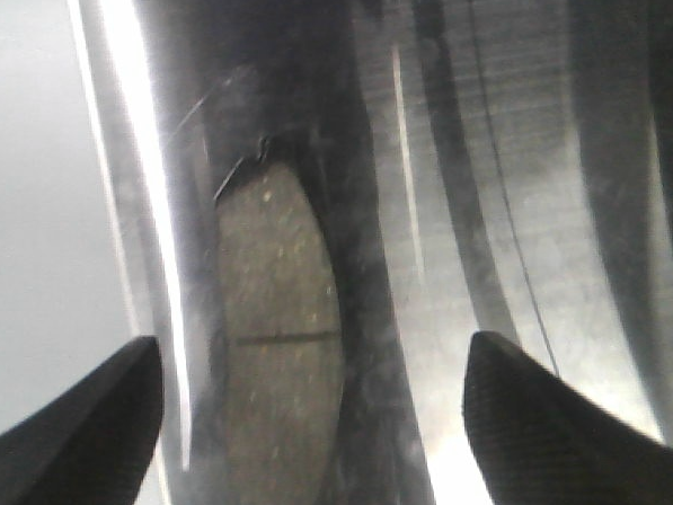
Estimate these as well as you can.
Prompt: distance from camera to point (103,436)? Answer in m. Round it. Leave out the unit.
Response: 0.09

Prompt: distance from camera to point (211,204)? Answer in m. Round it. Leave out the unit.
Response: 0.17

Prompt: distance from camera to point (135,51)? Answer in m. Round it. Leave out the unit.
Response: 0.16

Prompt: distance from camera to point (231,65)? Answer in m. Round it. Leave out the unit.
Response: 0.16

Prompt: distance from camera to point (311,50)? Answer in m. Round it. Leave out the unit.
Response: 0.16

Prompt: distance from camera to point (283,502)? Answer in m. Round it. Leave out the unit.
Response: 0.17

